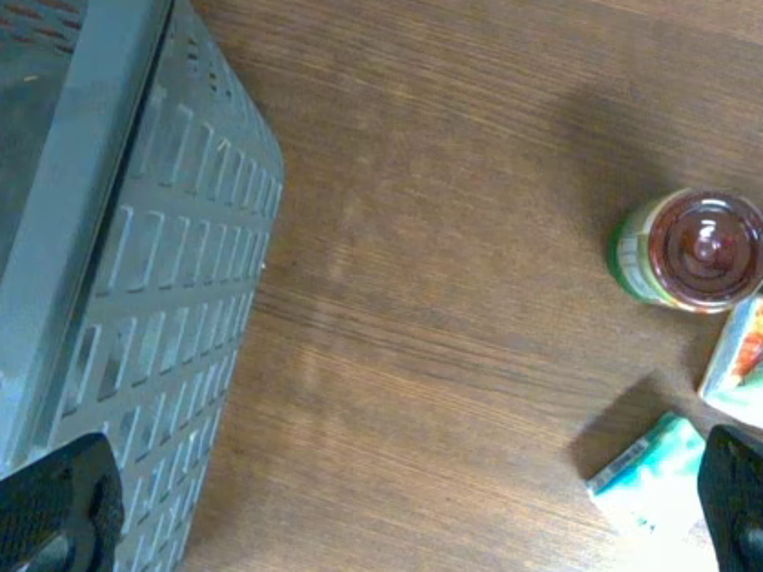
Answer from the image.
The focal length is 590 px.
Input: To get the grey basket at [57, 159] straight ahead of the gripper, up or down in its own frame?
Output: up
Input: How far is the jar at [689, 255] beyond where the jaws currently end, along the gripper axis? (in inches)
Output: 8.3
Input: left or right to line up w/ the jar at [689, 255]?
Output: right
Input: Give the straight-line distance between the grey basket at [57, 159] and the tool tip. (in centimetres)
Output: 11.5
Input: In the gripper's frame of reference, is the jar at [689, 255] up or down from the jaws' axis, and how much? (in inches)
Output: 2.6 down
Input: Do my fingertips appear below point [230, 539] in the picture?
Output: no
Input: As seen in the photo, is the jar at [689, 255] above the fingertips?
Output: yes
